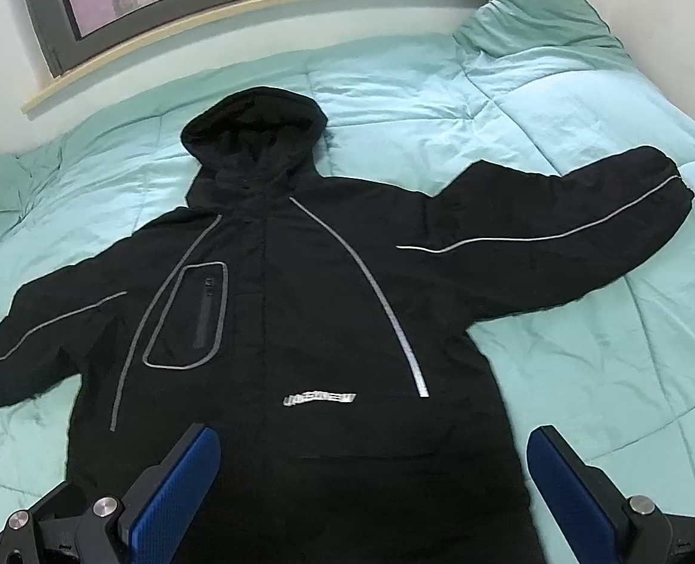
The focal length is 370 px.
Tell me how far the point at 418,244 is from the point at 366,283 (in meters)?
0.09

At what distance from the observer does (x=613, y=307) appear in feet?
1.36

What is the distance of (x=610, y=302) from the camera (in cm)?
42.0

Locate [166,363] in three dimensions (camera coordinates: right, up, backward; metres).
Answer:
(-0.238, -0.100, -0.437)

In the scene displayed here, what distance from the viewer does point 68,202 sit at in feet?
2.28

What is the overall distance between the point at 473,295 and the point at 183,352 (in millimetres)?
379

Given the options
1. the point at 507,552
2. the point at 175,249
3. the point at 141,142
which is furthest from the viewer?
the point at 141,142

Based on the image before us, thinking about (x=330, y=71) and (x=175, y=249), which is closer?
(x=175, y=249)

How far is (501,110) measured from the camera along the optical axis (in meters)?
0.67

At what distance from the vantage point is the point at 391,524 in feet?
0.97

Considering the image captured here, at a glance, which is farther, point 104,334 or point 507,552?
point 104,334

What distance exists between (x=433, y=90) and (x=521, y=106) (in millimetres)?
219

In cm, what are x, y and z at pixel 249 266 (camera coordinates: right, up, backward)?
(-14.0, 2.4, -52.2)

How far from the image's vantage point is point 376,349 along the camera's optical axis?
0.42 m

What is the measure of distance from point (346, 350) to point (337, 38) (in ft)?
2.83

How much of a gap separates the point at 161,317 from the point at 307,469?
0.30 m

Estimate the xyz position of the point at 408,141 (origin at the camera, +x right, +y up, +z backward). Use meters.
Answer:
(0.110, 0.269, -0.667)

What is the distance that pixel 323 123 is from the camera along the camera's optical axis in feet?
2.13

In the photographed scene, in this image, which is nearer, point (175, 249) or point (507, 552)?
point (507, 552)

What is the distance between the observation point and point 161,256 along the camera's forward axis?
544mm

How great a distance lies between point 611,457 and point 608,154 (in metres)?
0.47

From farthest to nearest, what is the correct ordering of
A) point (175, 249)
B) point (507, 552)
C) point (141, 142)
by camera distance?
point (141, 142)
point (175, 249)
point (507, 552)

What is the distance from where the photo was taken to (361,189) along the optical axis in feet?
1.91
